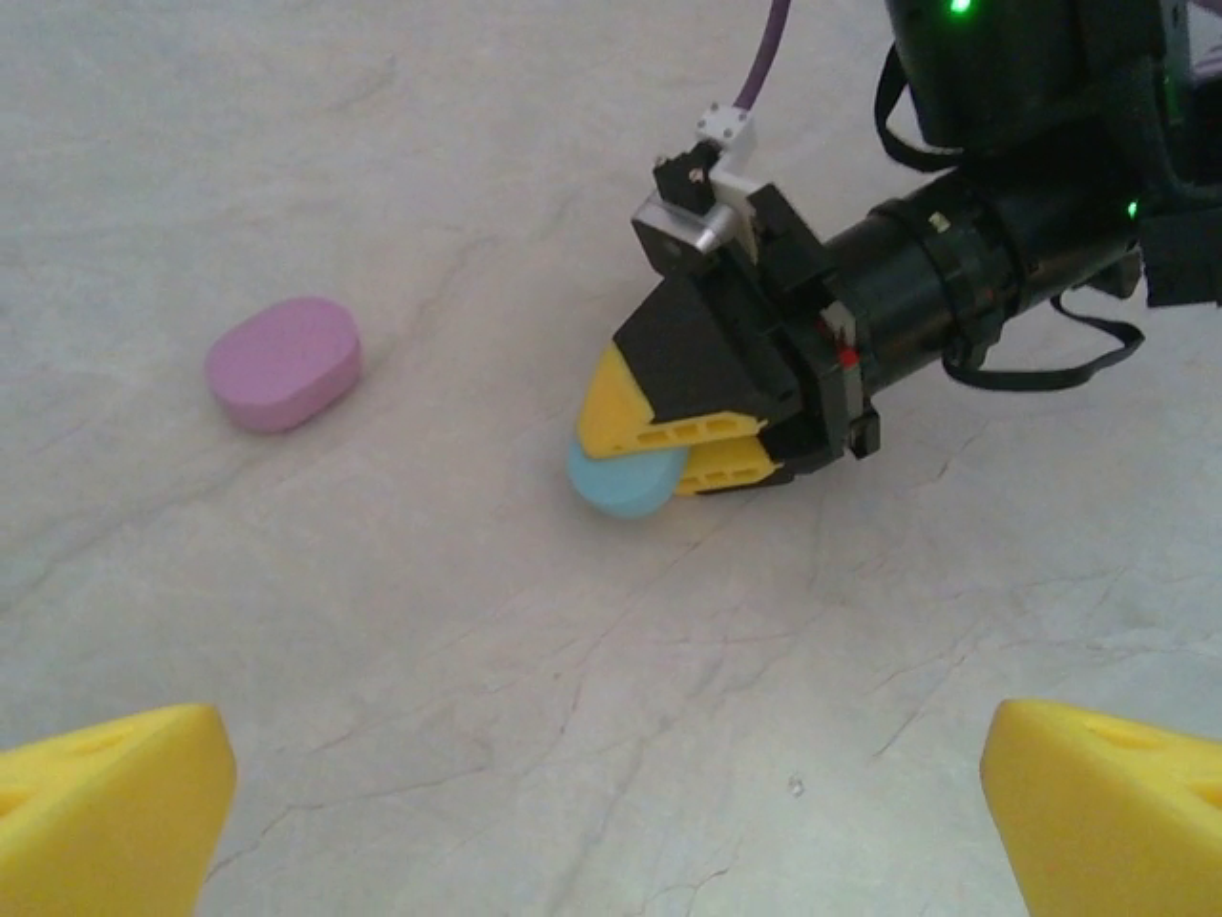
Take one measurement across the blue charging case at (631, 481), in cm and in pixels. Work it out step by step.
Physical size: about 3.9 cm
Edges: (570, 479), (677, 484)
Size in pixels = sqrt((677 - 570)^2 + (484 - 479)^2) = 107 px
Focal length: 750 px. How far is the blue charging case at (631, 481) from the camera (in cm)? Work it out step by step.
Depth = focal length * physical size / size in pixels = 750 * 3.9 / 107 = 27.3 cm
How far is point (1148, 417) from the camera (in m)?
0.374
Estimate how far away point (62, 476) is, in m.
0.269
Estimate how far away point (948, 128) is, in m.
0.230
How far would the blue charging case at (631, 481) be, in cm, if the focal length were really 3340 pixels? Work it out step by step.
Depth = focal length * physical size / size in pixels = 3340 * 3.9 / 107 = 121.7 cm
